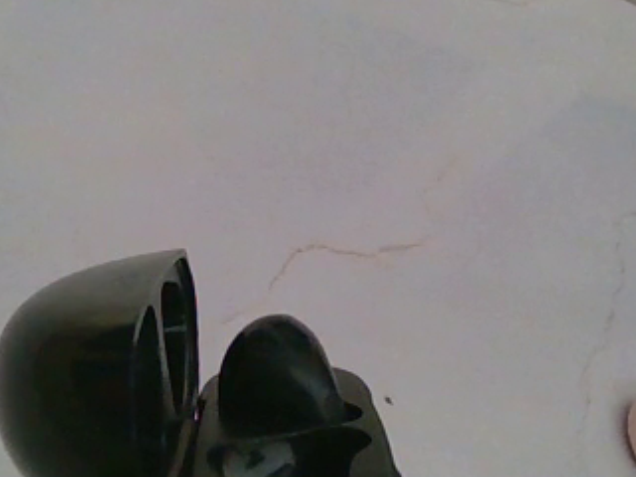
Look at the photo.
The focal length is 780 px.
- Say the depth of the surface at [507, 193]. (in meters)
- 0.420 meters
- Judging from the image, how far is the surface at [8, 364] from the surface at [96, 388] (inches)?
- 0.4 inches
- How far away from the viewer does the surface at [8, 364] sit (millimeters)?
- 65 millimeters
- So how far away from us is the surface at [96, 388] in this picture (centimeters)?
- 6.2 centimeters
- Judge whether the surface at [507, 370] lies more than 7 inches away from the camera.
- Yes
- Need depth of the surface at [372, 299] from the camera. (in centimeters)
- 32.8 centimeters
